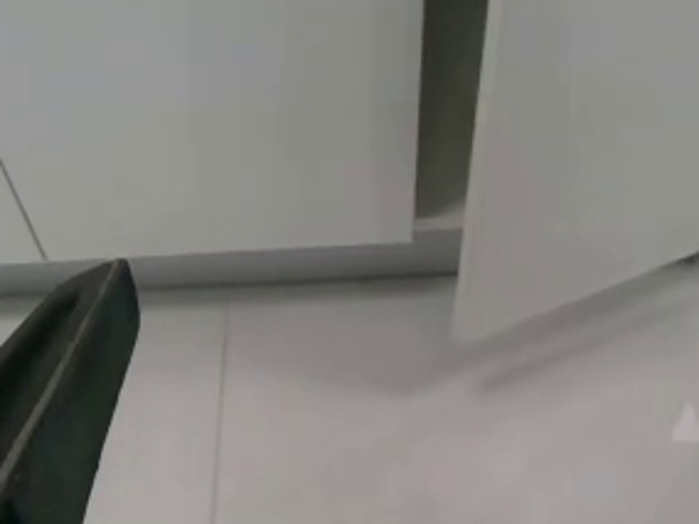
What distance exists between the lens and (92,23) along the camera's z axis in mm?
652

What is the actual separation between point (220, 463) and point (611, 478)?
39.7 centimetres

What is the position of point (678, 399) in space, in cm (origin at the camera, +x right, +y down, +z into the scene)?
(35.8, 15.0, 84.6)

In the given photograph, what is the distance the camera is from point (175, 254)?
33.56 inches

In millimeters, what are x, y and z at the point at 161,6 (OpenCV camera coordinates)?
(-148, -201, 644)

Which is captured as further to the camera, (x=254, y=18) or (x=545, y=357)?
(x=545, y=357)

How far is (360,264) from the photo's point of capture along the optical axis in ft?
3.109

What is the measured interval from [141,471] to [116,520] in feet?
0.182

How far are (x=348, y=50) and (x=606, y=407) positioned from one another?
0.462m

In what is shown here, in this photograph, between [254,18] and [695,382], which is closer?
[254,18]

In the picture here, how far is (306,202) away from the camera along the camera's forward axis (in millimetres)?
814

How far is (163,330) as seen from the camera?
91.6cm

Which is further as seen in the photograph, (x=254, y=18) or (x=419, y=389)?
(x=419, y=389)

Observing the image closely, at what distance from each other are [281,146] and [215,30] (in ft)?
0.432

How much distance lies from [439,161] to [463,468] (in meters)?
0.344

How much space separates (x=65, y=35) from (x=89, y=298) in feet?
2.009

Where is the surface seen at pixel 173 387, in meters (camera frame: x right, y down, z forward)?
(-0.192, 0.136, 0.865)

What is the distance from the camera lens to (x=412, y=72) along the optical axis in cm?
70.3

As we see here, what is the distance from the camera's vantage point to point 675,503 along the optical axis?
764 mm

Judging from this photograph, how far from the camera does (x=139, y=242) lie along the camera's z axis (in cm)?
84.1

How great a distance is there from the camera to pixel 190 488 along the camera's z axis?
784 mm
